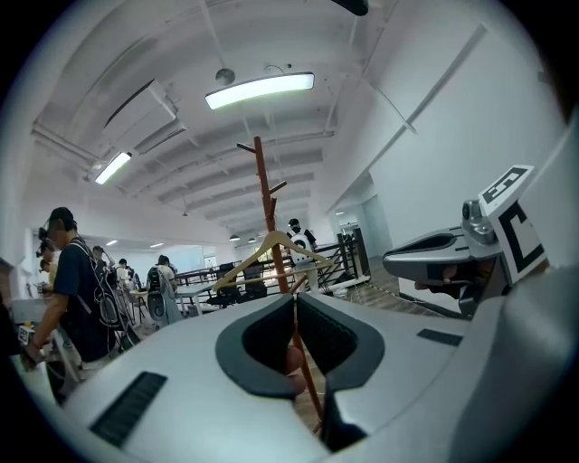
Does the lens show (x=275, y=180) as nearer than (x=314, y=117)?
No

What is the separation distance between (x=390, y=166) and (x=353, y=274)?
2566mm

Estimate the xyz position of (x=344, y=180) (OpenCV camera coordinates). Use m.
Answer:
(1.191, -1.121, 2.875)

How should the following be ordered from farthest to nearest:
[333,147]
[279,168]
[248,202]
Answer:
[248,202] → [279,168] → [333,147]

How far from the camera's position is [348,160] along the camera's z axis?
2437mm

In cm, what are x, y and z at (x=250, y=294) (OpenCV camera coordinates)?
(-85.0, 133.1, 260.3)

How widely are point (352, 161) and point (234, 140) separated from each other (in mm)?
2268

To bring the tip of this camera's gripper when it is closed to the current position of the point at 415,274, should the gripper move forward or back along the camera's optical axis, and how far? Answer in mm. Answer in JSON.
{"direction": "back", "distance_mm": 20}

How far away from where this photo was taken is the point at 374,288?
238.6 cm

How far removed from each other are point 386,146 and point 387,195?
2.233 ft

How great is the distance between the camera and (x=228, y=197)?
4117 millimetres

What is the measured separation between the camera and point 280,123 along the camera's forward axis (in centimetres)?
213.4

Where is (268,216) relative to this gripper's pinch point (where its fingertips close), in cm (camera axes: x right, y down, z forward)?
(-9.3, -10.3, 38.5)

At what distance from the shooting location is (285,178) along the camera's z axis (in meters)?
4.263

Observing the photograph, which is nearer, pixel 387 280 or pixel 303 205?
pixel 387 280

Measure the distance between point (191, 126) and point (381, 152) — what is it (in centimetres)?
292.4

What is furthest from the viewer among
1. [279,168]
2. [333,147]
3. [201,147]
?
[279,168]

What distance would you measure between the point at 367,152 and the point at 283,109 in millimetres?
1558

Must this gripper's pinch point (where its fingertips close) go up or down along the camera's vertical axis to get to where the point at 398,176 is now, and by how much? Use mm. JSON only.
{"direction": "up", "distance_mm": 729}

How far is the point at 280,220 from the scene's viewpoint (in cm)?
487.7

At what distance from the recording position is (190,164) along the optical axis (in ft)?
7.655

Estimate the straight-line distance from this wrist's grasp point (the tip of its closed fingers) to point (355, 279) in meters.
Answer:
3.340

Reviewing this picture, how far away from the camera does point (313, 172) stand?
425.4 centimetres

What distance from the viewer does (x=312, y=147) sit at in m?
3.223

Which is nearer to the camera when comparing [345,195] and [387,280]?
[387,280]

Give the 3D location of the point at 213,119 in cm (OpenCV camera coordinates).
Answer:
(-126.2, -177.9, 166.7)

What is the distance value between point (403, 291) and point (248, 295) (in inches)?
110.99
